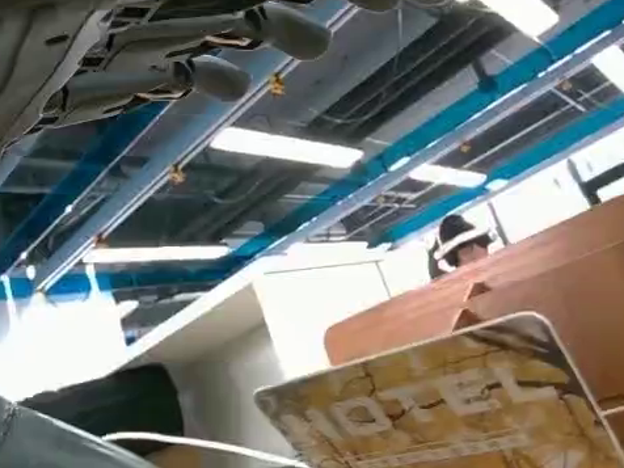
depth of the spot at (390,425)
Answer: 3 inches
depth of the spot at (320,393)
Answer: 3 inches
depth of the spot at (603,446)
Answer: 3 inches
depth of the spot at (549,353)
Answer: 3 inches
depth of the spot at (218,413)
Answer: 25 inches
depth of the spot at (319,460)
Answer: 4 inches
